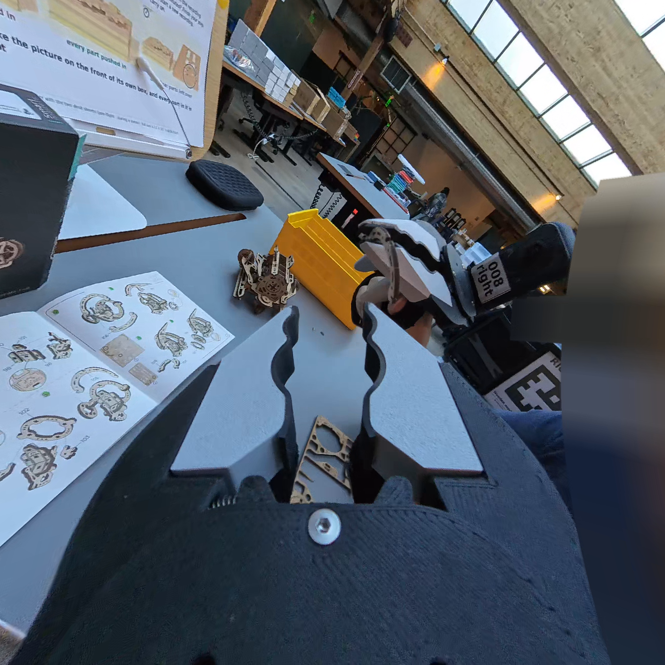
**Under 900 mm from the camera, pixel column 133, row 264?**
yes

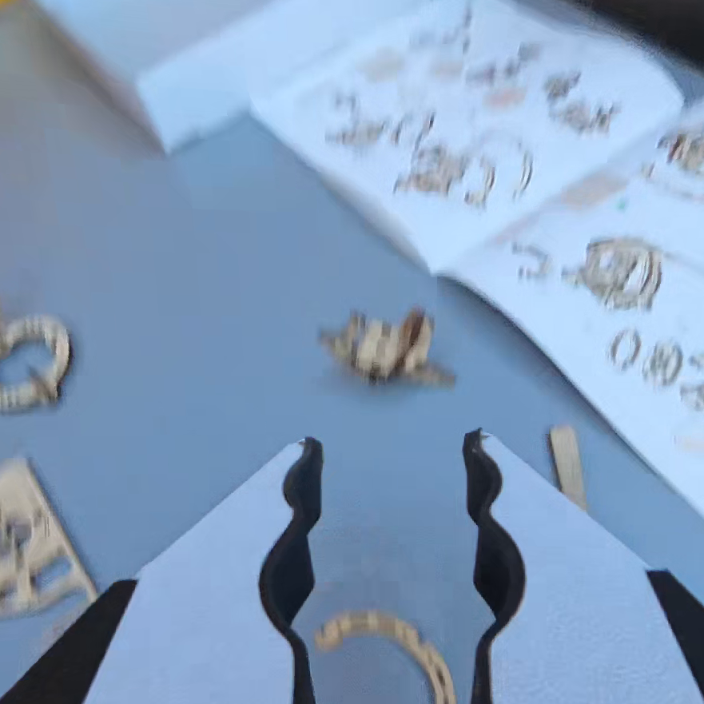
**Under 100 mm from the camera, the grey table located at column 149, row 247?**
no

